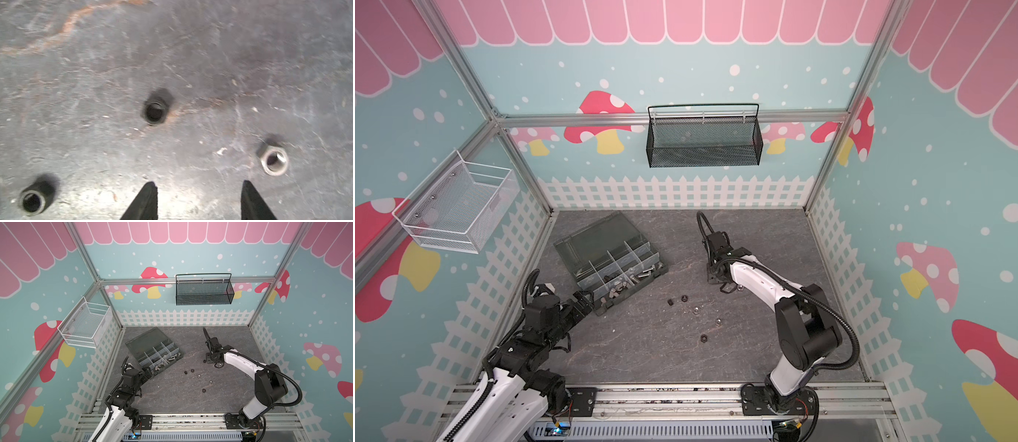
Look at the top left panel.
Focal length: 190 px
(1) What's the as-the-crow-flies distance from the point at [343, 70] to the point at [248, 208]?
[A] 0.29 m
[B] 0.16 m
Solution: B
(2) the point at [346, 123] vs the point at [248, 208], which is further away
[A] the point at [248, 208]
[B] the point at [346, 123]
Solution: B
(3) Is the silver nut located at [274, 159] less than 0.1 m from the camera?
[A] No
[B] Yes
Solution: A
